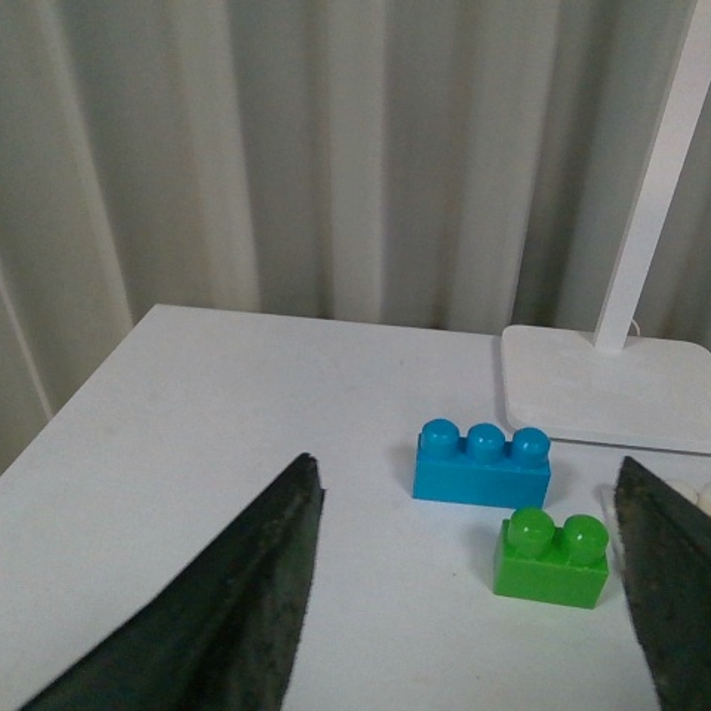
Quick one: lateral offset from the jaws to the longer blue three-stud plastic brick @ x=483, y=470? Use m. right 0.05 metres
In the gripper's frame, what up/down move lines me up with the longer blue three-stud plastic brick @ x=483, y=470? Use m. down 0.21 metres
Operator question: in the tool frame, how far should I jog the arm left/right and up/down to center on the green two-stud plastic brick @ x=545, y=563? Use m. right 0.07 metres / down 0.21 metres
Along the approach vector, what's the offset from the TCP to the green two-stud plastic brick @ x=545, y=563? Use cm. 17 centimetres
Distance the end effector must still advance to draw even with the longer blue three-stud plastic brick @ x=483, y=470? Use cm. 24 centimetres
